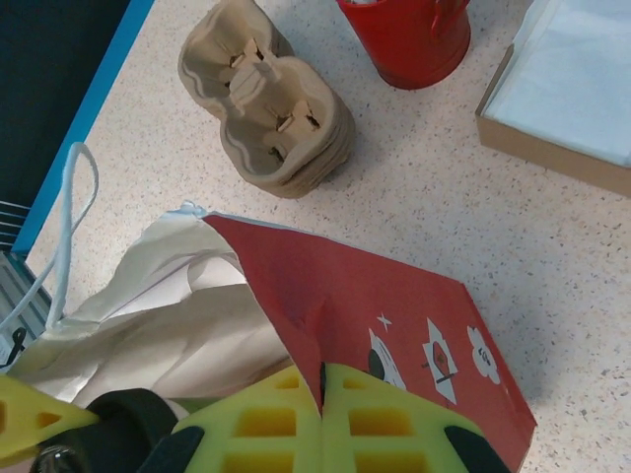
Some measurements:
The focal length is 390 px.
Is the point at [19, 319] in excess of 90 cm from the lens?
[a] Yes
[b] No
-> [b]
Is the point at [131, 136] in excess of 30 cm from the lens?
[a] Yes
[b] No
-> [a]
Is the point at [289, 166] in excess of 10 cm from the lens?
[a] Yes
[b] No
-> [a]
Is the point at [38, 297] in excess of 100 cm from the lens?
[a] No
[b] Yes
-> [a]
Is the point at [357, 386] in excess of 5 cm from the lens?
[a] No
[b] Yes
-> [b]
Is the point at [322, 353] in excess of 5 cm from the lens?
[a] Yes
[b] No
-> [a]
